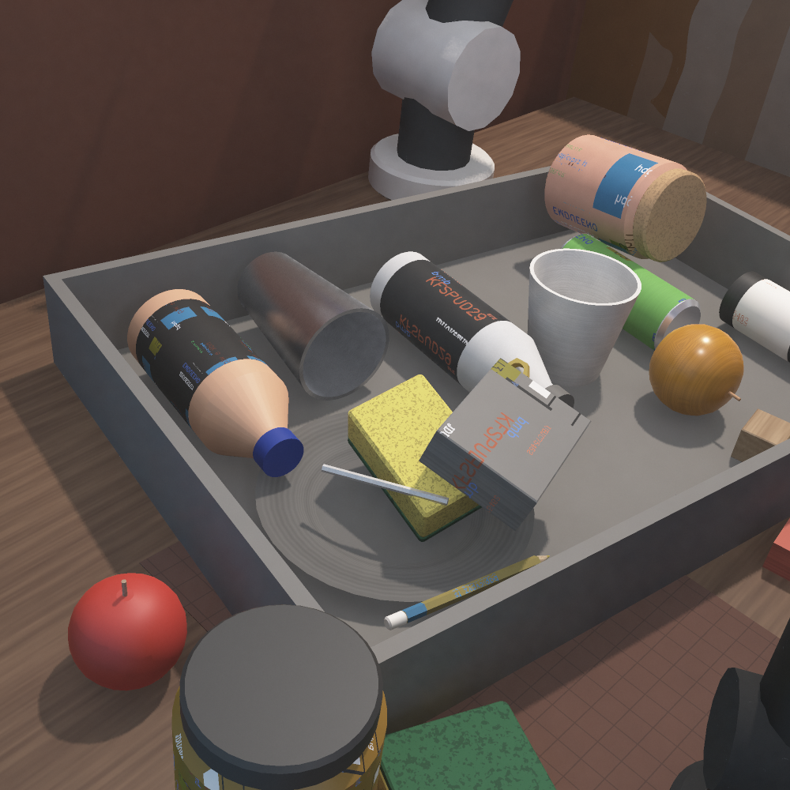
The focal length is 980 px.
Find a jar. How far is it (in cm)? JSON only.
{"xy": [280, 705], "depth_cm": 37.7}
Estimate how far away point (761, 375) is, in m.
0.82
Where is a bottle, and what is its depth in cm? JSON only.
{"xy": [453, 323], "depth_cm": 73.6}
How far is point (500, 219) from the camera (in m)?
0.93
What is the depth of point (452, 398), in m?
0.75
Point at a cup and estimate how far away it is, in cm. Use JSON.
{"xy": [302, 314], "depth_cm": 69.9}
